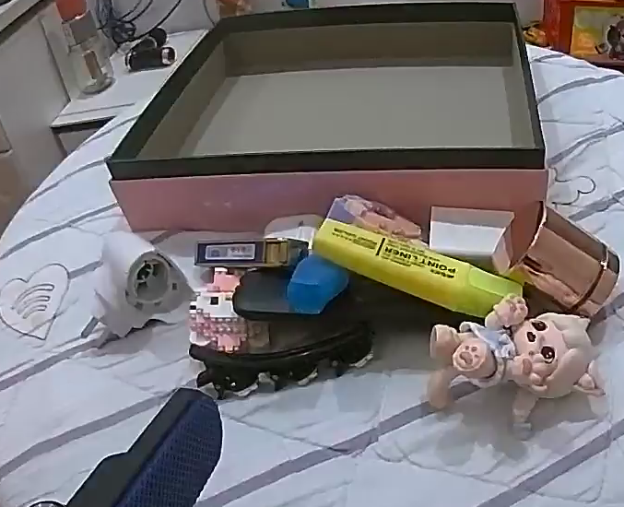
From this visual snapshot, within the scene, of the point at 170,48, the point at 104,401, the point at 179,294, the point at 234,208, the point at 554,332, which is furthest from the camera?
the point at 170,48

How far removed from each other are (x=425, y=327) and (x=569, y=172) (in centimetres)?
16.7

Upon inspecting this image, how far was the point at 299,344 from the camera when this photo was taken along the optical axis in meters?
0.283

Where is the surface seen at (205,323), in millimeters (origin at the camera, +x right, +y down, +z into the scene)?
(-57, 36, 296)

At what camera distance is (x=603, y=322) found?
0.871 feet

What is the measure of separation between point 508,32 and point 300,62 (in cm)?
19.4

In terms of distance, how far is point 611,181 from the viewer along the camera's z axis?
1.113 ft

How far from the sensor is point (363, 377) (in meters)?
0.276

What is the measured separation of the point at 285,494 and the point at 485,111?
12.65 inches

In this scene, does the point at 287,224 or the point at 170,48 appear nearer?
the point at 287,224

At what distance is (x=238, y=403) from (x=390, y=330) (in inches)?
3.37

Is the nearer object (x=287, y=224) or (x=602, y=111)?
(x=287, y=224)

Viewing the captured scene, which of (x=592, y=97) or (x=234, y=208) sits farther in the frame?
(x=592, y=97)

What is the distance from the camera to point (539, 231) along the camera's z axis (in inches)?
9.83

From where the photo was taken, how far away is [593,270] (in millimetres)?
251

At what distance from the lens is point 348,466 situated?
0.797ft

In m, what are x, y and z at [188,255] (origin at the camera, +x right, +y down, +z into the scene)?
(-0.081, 0.002, 0.365)

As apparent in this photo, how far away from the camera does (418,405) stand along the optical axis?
0.258 metres

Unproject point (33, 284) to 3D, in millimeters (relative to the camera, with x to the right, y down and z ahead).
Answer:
(-203, 23, 374)

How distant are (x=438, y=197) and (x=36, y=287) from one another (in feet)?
0.925

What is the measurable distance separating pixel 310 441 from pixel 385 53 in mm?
365

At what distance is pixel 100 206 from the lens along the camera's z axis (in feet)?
1.390

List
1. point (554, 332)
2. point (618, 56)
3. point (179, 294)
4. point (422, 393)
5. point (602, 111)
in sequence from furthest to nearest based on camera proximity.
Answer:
point (618, 56) → point (602, 111) → point (179, 294) → point (422, 393) → point (554, 332)
